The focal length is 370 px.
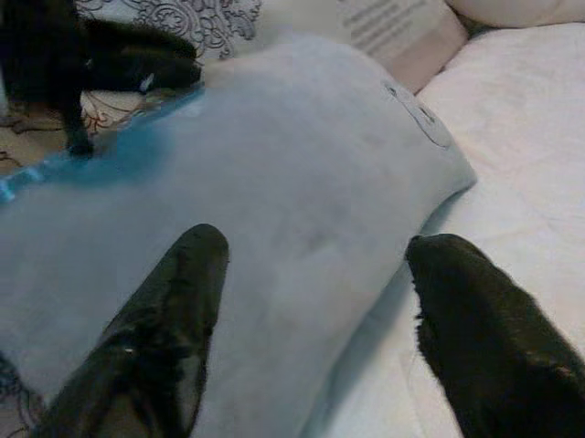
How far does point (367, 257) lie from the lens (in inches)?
9.90

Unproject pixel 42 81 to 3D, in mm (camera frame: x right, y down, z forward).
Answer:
(-135, -73, 201)

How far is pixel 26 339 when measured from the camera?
174 millimetres

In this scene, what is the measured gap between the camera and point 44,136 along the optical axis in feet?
0.906

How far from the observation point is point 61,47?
19.6 cm

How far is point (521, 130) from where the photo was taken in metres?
0.511

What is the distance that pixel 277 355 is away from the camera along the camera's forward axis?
205 mm

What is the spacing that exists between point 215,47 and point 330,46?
13.3 centimetres

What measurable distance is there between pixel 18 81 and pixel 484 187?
429mm

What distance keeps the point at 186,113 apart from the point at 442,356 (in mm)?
214

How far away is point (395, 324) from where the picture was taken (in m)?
0.291

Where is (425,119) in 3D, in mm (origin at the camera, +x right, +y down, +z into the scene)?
(126, -91, 352)

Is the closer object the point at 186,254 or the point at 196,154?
the point at 186,254

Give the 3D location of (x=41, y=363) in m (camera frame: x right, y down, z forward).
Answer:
(-0.117, 0.069, 0.174)

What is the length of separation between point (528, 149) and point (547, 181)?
81mm

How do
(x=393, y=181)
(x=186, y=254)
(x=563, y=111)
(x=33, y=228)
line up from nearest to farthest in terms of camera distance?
(x=186, y=254) → (x=33, y=228) → (x=393, y=181) → (x=563, y=111)

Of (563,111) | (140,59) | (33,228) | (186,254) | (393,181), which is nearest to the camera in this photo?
(186,254)

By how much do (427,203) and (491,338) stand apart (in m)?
0.261

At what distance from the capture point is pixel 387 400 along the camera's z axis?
0.815ft

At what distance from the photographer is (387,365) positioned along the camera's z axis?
0.268 metres

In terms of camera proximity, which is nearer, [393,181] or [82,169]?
[82,169]

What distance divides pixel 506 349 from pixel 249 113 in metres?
0.223

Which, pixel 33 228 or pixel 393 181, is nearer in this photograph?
pixel 33 228
